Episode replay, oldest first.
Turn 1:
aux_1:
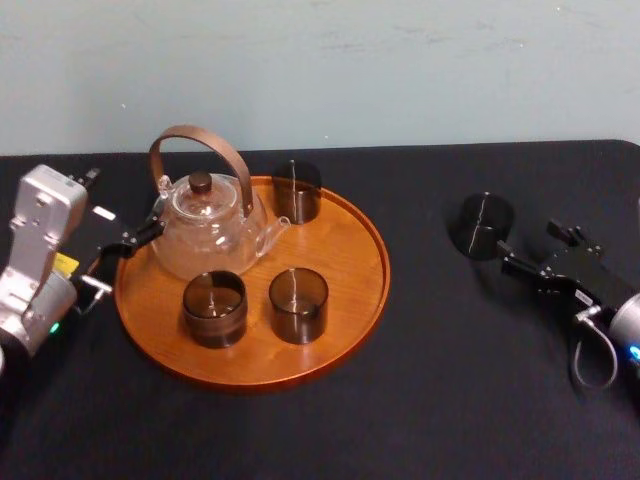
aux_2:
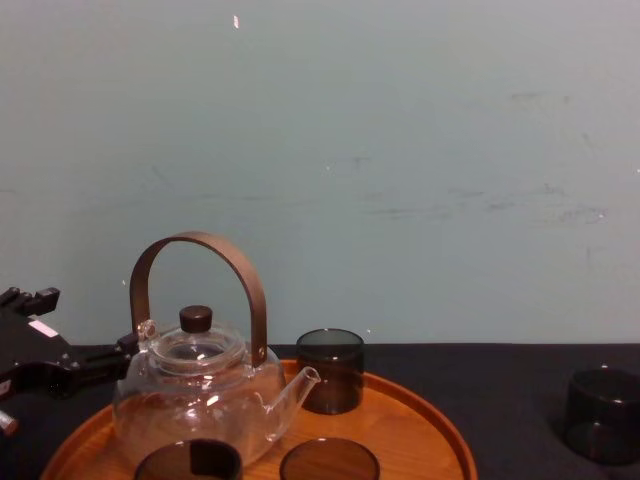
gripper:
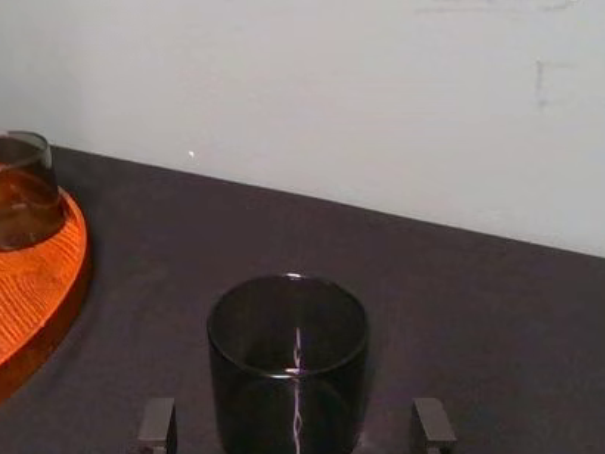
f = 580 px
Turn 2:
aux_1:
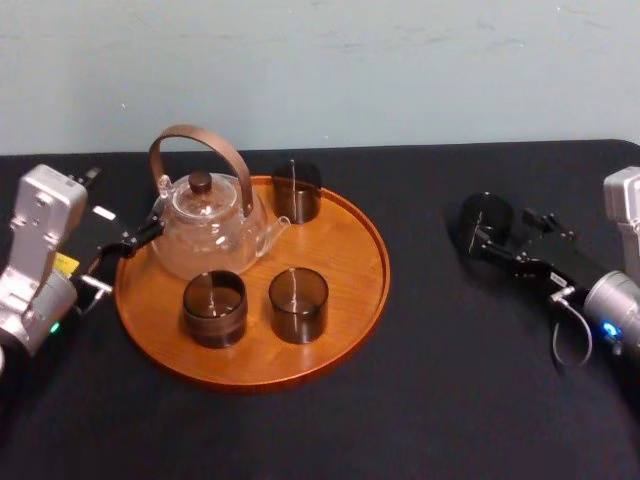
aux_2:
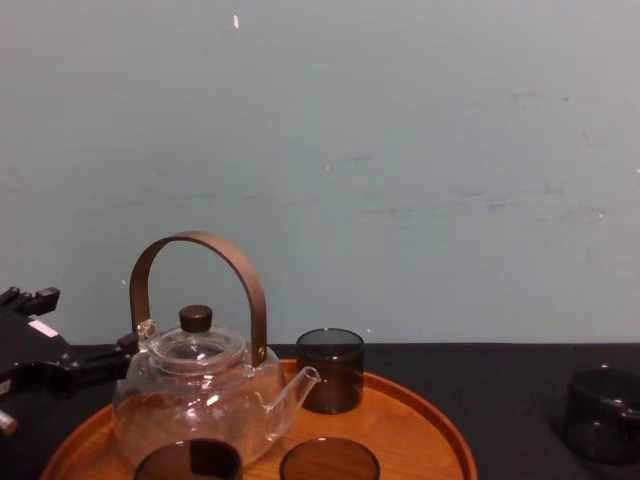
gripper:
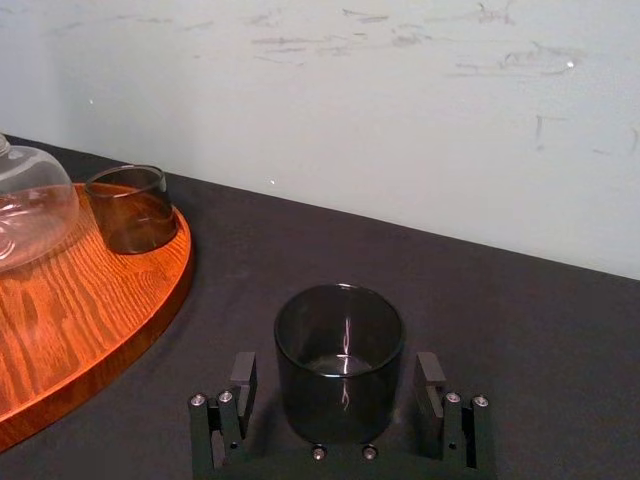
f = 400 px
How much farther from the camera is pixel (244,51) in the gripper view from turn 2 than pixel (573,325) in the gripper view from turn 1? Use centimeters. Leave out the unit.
6.9
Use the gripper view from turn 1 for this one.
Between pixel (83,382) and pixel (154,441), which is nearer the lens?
pixel (154,441)
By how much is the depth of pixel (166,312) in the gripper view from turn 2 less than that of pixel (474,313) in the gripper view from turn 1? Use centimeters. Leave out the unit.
5.0
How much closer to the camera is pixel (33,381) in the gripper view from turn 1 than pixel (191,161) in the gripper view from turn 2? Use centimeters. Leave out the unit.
22.3
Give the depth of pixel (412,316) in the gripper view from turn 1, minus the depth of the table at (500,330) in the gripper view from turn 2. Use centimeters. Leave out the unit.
5.7
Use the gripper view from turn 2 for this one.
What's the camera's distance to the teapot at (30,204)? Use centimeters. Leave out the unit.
32.6
